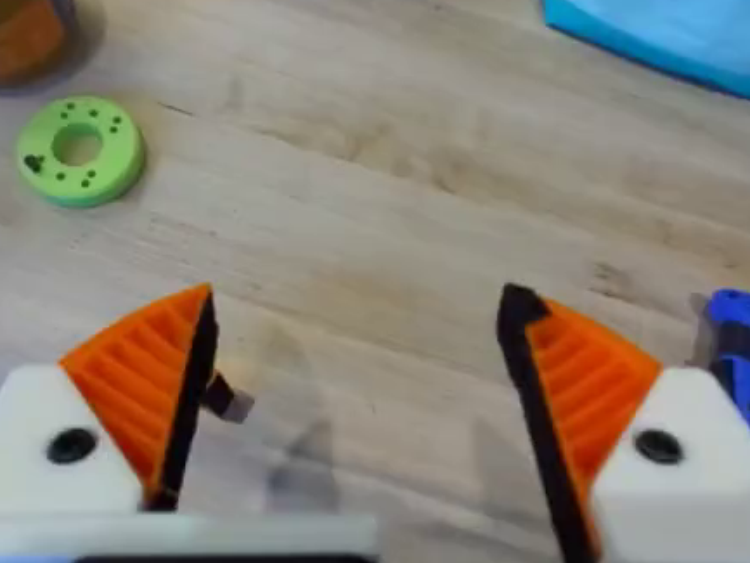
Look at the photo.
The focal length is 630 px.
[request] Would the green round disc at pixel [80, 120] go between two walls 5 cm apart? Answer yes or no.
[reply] No
